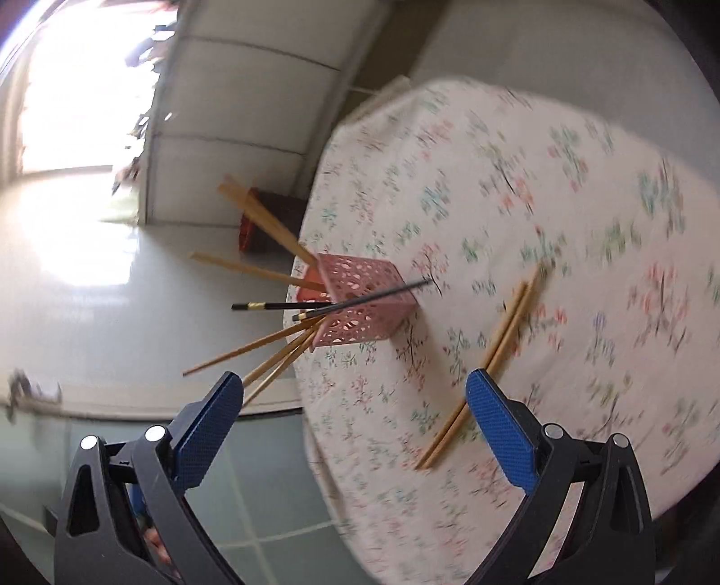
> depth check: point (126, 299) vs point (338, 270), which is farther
Point (126, 299)
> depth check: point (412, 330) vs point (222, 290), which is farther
Point (222, 290)
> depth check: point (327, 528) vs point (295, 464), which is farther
Point (295, 464)
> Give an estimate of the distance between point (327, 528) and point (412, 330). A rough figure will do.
434 millimeters
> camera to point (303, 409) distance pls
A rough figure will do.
551 millimeters
